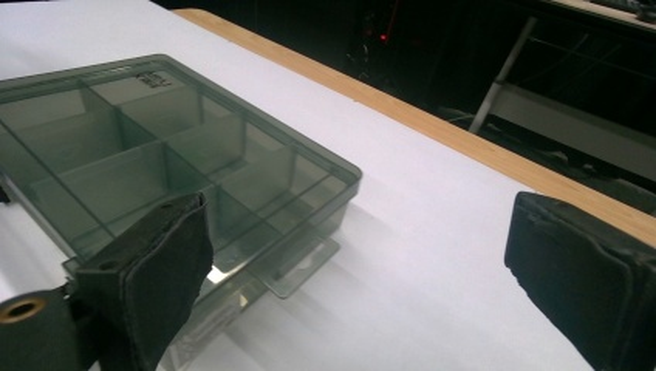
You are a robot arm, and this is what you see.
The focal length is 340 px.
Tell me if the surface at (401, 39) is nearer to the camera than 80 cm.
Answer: no
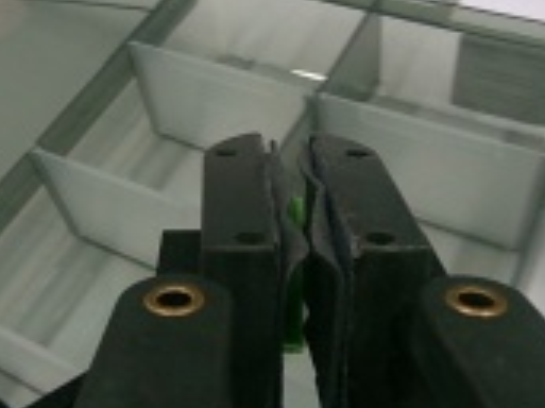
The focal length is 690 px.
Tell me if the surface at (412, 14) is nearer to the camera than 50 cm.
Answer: yes
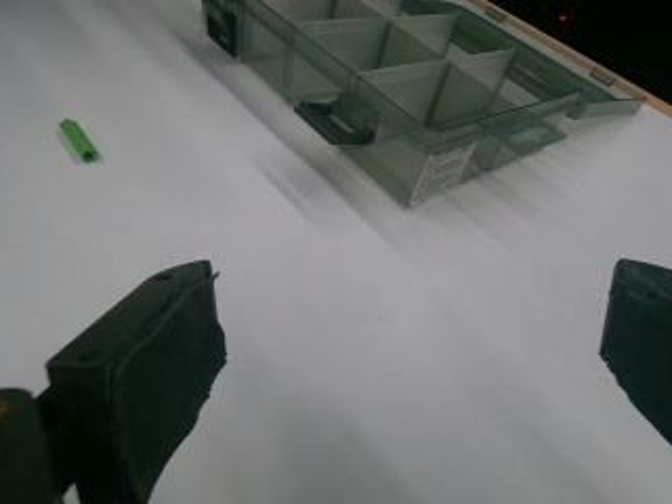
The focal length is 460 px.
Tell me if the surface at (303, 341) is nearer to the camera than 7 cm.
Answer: no
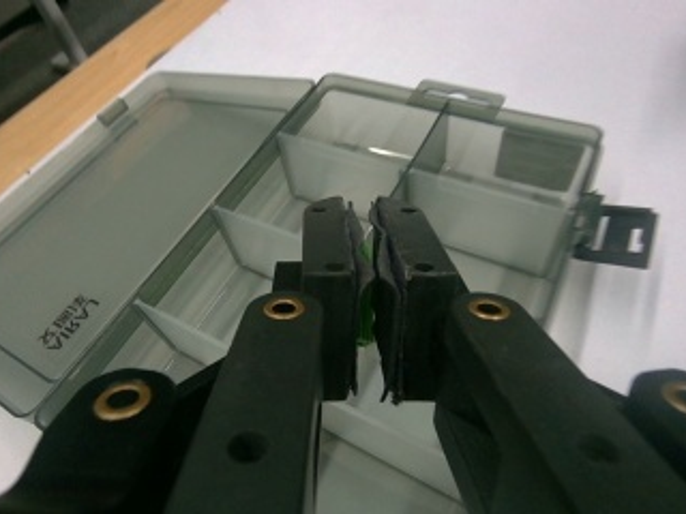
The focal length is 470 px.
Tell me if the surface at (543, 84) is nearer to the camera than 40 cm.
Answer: yes
